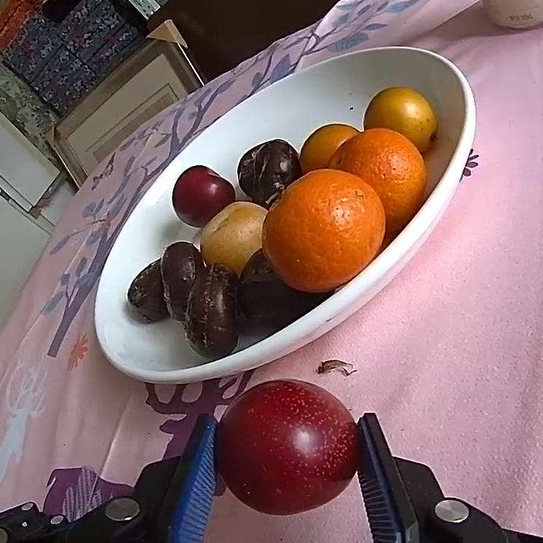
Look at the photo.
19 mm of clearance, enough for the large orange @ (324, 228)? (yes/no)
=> no
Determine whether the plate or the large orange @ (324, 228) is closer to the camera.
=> the large orange
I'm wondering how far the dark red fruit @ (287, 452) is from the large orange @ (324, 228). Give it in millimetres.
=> 72 mm
